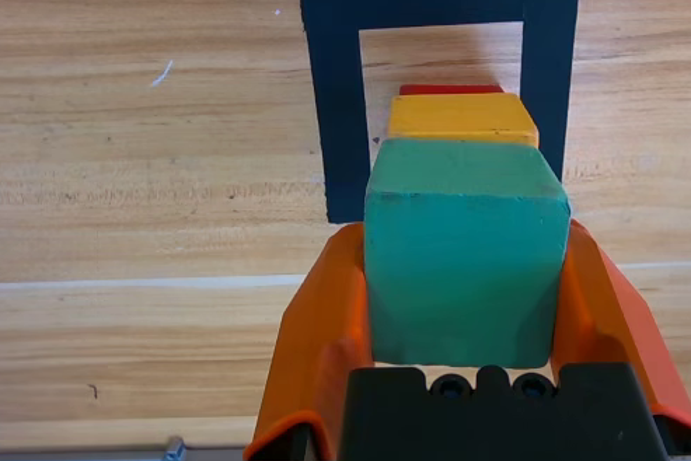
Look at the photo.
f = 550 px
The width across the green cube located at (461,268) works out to 4.0 centimetres.
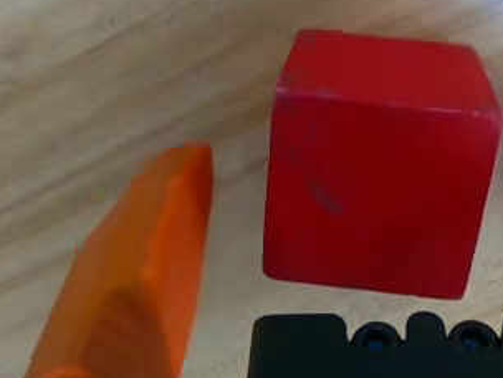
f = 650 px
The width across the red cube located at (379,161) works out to 3.9 centimetres.
